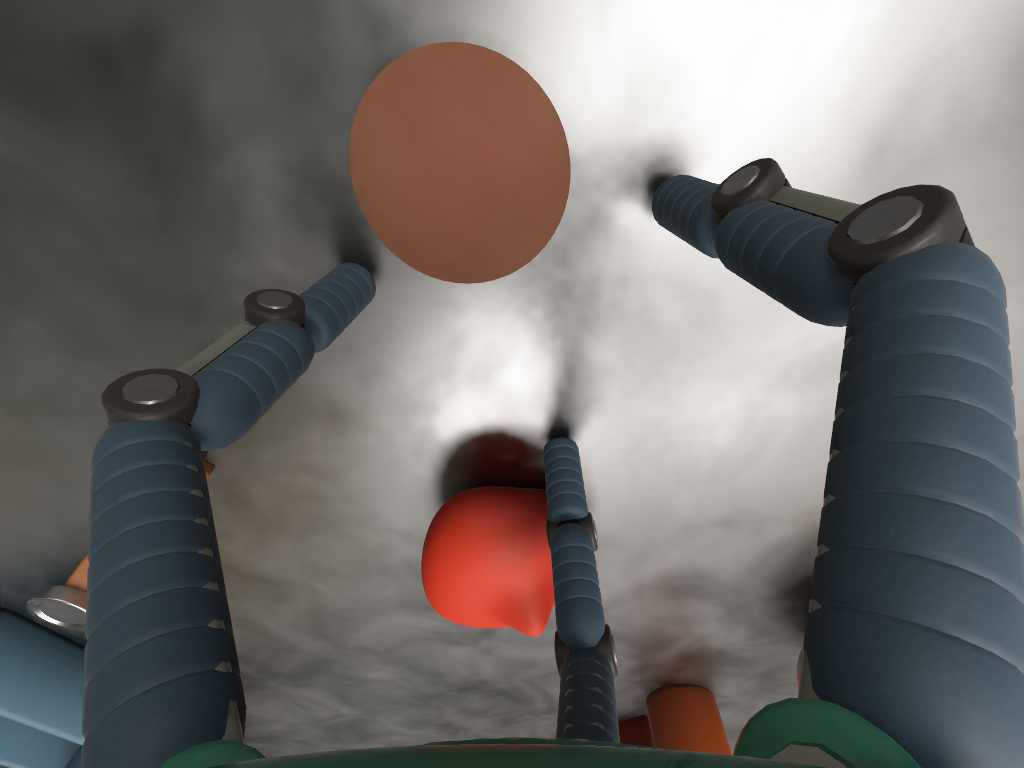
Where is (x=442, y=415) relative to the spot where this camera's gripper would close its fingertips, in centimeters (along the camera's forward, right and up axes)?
(3.3, -3.7, -3.5)

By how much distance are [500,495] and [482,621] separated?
6.3 centimetres

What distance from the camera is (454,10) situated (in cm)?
11.7

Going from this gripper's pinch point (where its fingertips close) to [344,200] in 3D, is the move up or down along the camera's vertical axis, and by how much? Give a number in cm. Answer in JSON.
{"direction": "up", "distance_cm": 3.9}

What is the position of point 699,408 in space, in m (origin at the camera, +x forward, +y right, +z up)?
(0.193, 0.082, -0.011)

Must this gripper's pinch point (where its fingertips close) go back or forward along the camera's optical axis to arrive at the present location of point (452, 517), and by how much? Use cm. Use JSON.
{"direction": "forward", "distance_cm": 2.7}

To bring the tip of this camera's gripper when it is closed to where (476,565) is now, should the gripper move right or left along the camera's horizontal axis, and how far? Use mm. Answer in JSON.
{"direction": "left", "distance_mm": 21}

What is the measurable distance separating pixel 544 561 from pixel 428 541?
5.2cm

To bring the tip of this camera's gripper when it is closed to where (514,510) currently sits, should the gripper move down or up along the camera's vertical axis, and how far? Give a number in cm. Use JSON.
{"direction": "down", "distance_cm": 7.6}

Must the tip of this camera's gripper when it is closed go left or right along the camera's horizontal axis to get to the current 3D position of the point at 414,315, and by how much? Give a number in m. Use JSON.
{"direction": "left", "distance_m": 0.043}

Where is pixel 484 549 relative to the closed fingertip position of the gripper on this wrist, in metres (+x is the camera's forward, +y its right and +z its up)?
(0.022, -0.018, -0.091)

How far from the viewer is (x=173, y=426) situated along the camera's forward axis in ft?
0.269

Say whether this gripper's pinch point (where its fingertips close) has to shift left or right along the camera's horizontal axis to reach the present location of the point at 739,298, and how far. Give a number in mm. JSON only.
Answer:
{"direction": "right", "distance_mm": 78}

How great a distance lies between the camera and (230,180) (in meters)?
0.143

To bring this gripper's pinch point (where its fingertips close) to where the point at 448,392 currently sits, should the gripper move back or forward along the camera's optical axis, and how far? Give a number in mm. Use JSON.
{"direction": "forward", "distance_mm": 25}

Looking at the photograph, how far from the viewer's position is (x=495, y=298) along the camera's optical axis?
16.5 cm

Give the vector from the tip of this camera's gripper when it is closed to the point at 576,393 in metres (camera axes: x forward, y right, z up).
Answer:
(0.024, 0.022, -0.025)

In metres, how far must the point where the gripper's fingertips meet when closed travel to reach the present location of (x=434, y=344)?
0.039

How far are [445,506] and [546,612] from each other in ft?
0.208

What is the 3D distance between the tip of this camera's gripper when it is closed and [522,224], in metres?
0.037
